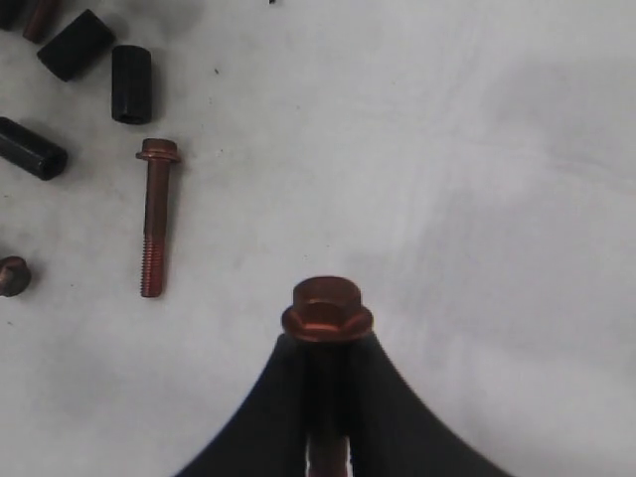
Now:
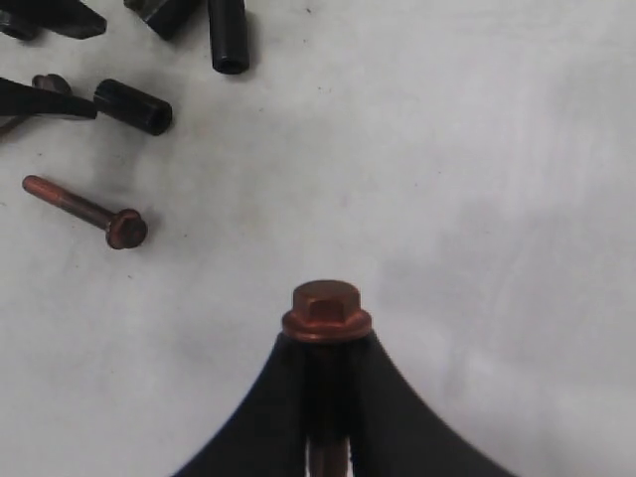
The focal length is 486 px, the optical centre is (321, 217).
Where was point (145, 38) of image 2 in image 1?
[44, 74]
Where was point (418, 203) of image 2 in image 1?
[307, 271]
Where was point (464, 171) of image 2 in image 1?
[350, 245]
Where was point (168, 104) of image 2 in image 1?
[63, 149]
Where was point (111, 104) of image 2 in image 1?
[2, 144]
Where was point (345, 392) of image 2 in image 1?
on the gripper
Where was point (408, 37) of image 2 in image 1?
[310, 111]
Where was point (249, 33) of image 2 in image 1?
[155, 85]
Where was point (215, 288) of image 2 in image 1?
[100, 341]
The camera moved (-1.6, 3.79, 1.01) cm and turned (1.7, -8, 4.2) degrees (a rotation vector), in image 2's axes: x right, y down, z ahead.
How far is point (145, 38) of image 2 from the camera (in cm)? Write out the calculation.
Same point in image 1: (44, 74)
Lens distortion: small
With the camera's turn undone = (44, 74) rotated by (-1.7, 8, -4.2) degrees = (121, 115)
Parallax in y = 115 - 38 = 77 px
Pixels from centre = 115 - 217 = -102 px
Depth = (focal length * move down - pixels from centre * move ahead) / parallax = (486 * 3.79 - (-102) * 1.01) / 77 = (1841.94 - (-103.02)) / 77 = 1944.96 / 77 = 25.3 cm
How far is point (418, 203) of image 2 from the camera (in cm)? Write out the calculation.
Same point in image 1: (307, 271)
Lens distortion: small
With the camera's turn undone = (307, 271) rotated by (-1.7, 8, -4.2) degrees = (380, 284)
Parallax in y = 284 - 203 = 81 px
Pixels from centre = 284 - 217 = 67 px
Depth = (focal length * move down - pixels from centre * move ahead) / parallax = (486 * 3.79 - 67 * 1.01) / 81 = (1841.94 - 67.67) / 81 = 1774.27 / 81 = 21.9 cm
